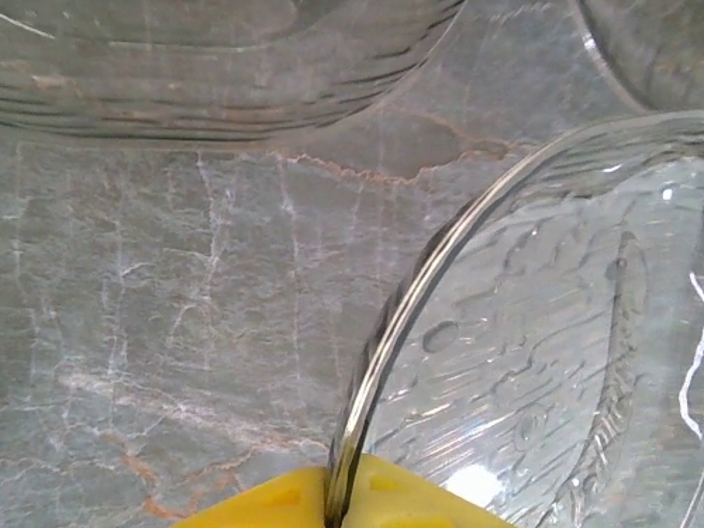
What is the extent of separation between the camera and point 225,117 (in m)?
0.128

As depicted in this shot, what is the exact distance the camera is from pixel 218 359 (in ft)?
0.458

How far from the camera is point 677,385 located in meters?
0.179

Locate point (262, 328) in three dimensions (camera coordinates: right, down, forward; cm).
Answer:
(-2.3, 1.7, 14.1)

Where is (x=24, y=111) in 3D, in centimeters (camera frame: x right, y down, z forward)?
(-7.0, -3.3, 11.7)

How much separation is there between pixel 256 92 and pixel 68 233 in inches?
2.12

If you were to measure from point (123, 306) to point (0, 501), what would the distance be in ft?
0.195

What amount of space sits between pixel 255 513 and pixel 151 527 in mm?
92

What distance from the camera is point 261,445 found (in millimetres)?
147

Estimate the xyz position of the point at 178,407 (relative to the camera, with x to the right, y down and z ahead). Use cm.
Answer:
(-4.5, 3.7, 13.9)

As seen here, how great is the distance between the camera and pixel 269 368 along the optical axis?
0.144m

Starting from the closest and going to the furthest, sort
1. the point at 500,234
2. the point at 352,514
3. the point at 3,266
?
the point at 352,514 < the point at 3,266 < the point at 500,234

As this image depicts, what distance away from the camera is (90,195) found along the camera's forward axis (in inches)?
4.88

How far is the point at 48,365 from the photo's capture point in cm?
12.9

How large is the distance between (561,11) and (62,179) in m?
0.128

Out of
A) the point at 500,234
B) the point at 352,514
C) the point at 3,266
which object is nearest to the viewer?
the point at 352,514

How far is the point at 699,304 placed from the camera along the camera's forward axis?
174mm

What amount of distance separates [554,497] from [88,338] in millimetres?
145

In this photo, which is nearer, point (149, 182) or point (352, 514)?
point (352, 514)

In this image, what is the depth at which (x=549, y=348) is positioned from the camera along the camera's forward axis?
0.158m

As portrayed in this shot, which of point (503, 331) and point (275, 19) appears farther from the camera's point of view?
point (503, 331)

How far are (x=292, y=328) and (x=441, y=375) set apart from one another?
4.2 cm
